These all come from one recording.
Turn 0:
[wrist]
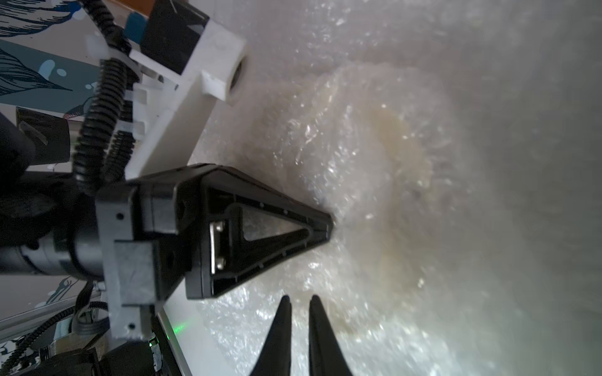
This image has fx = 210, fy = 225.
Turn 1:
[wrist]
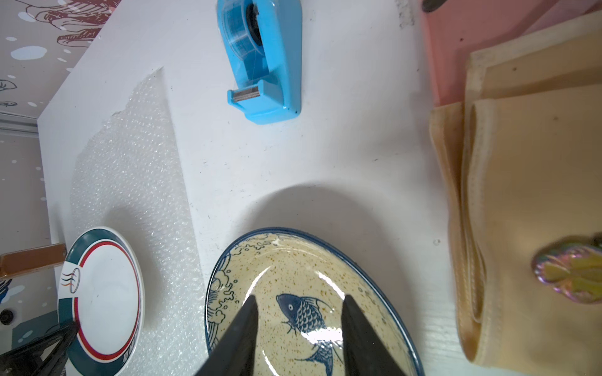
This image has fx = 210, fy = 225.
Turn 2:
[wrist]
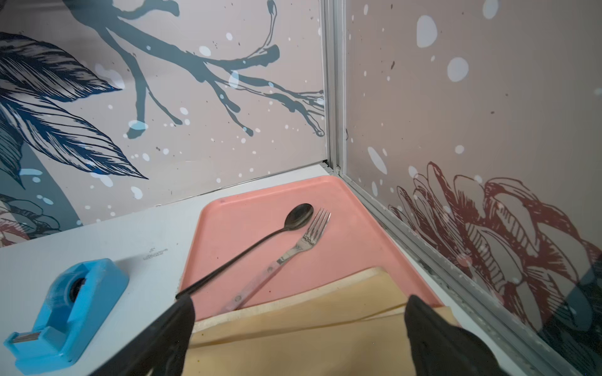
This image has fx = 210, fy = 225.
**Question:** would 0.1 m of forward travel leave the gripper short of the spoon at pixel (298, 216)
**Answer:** Yep

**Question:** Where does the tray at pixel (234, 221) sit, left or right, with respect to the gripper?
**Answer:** Hmm, left.

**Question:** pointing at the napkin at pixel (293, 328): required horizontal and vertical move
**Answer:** Shift 0.01 m left and 0.12 m down.

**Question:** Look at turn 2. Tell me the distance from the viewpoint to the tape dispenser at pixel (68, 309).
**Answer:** It's 0.23 m away.

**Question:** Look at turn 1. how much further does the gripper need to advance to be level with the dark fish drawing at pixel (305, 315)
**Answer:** It's 0.05 m.

